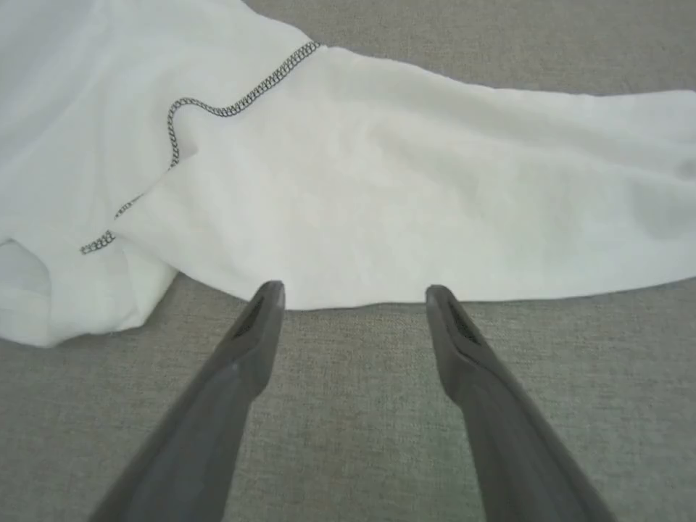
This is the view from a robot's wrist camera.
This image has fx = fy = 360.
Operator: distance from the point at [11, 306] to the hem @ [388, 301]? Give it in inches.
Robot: Roughly 7.0 inches in a straight line.
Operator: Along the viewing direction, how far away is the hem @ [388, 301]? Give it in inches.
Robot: Looks like 5.7 inches.
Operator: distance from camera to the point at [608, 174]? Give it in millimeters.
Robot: Its depth is about 148 millimeters.
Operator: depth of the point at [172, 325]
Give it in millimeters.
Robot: Roughly 152 millimeters from the viewpoint.
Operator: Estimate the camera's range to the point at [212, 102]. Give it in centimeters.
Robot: Estimated at 19.4 centimeters.
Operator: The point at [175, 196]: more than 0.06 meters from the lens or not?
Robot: yes
